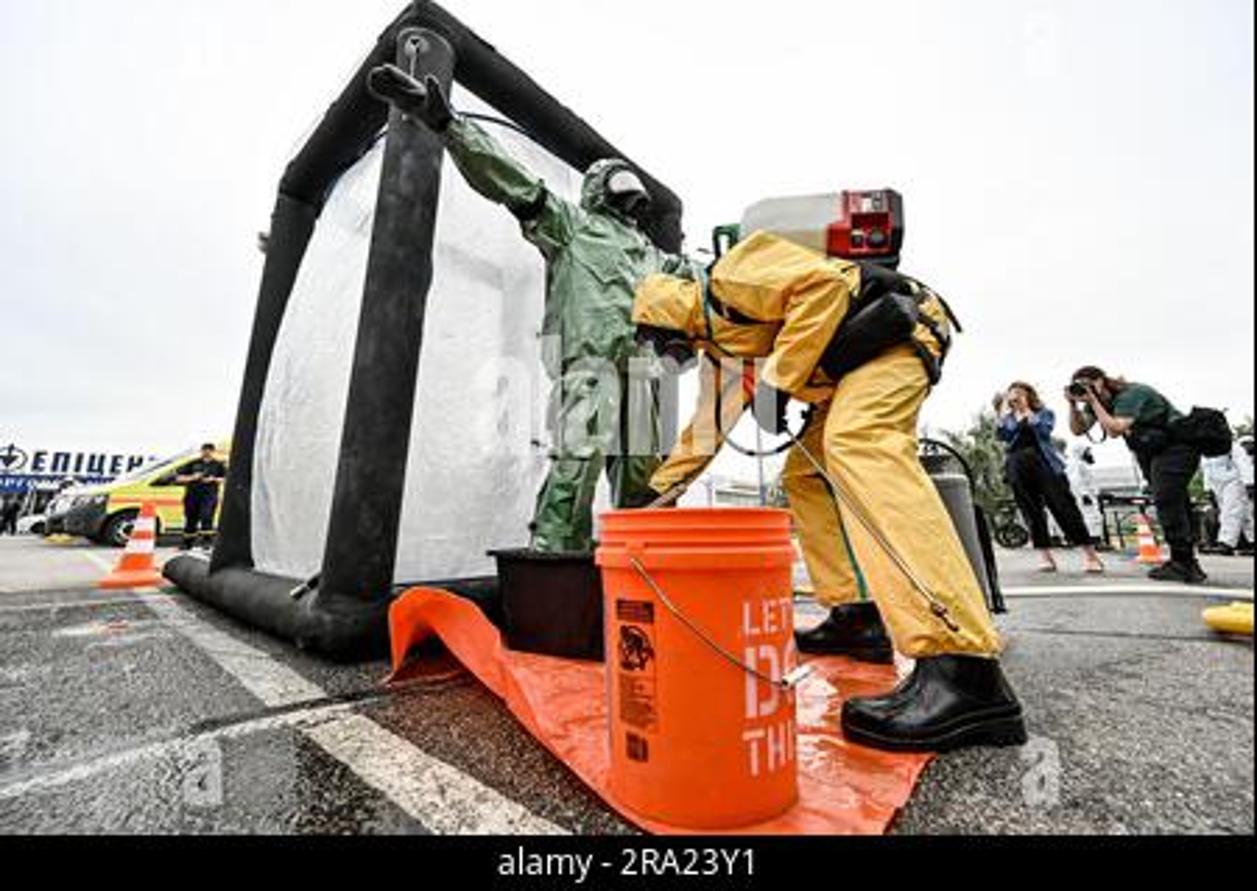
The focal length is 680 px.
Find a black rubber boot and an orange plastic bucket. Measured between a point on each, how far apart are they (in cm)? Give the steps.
Black rubber boot: pixel (939, 710), depth: about 105.6 cm
Orange plastic bucket: pixel (702, 666), depth: about 85.9 cm
Offset in the image plane: about 41.2 cm
Depth offset = 105.6 - 85.9 = 19.7 cm
Straight-line distance = sqrt(offset in the image plane^2 + depth offset^2) = sqrt(41.2^2 + 19.7^2) = 45.7 cm
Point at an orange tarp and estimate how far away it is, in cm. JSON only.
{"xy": [585, 719], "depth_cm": 114.6}
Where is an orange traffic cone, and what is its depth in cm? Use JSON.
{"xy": [138, 557], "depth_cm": 373.8}
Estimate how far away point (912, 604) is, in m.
1.099
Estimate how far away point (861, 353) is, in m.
1.254
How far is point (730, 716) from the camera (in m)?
0.854
